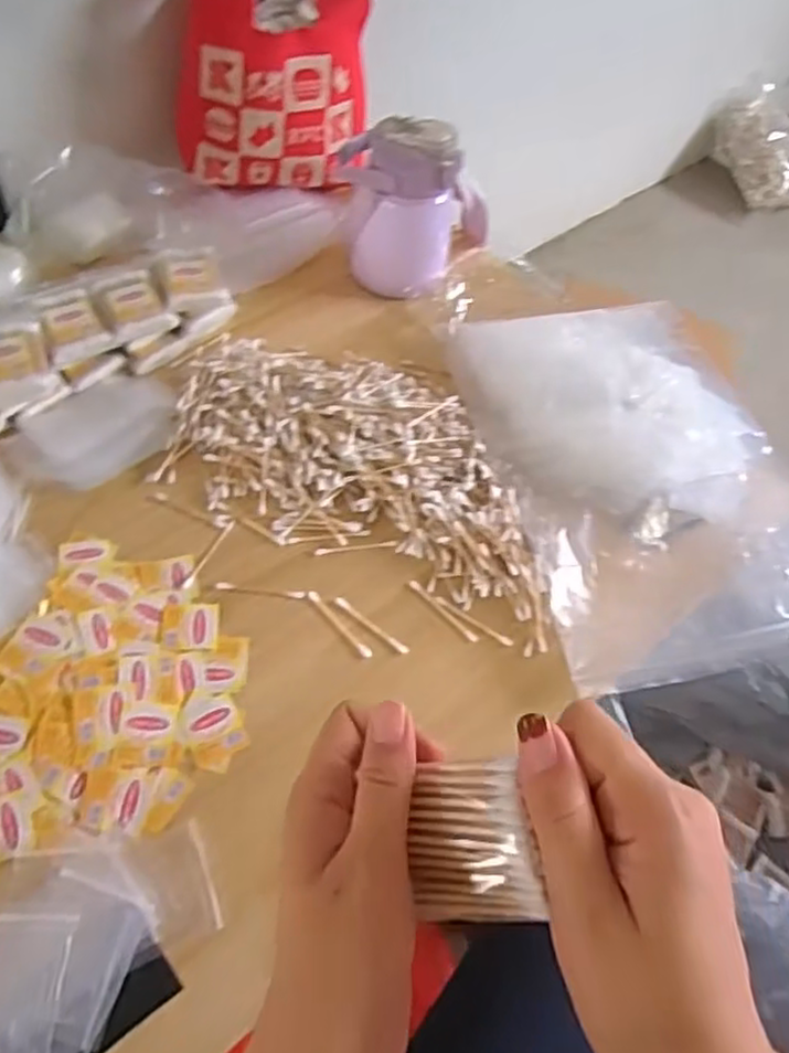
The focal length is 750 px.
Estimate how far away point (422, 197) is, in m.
0.748
